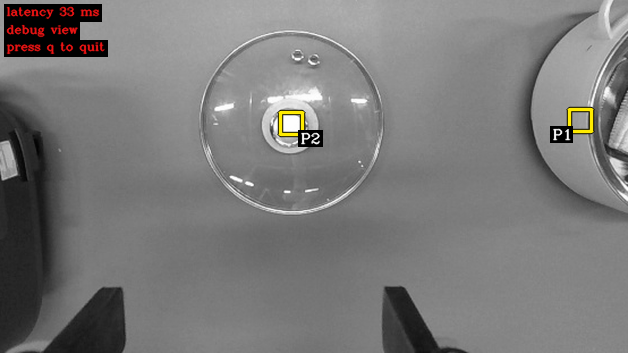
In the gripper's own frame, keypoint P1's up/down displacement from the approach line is 4.7 cm up.
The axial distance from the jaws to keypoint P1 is 29.0 cm.
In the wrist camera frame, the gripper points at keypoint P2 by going up.
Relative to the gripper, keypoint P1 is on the right.
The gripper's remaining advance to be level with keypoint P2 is 35.7 cm.
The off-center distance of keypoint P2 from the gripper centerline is 2.1 cm to the right.
